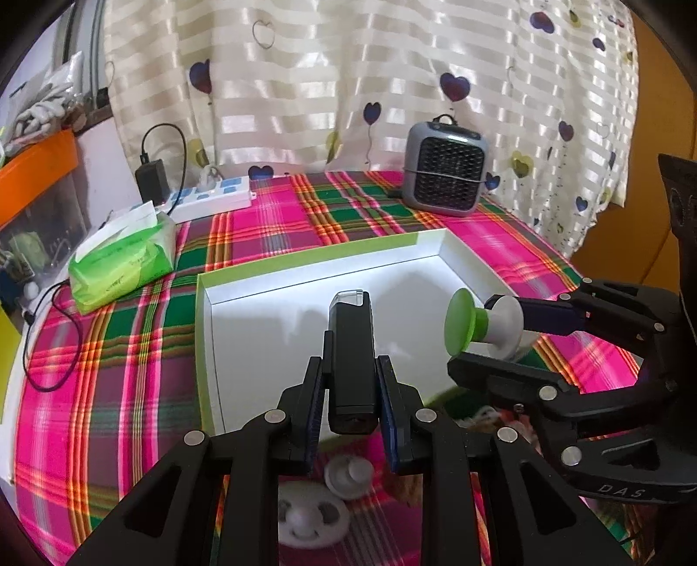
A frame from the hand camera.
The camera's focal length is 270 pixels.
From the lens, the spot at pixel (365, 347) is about 4.4 in away.
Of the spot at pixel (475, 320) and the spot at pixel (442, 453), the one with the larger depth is the spot at pixel (475, 320).
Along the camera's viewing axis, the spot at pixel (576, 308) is 4.2 in out.
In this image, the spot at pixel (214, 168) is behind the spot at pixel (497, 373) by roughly 10.7 in.
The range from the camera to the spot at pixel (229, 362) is 6.9 in.
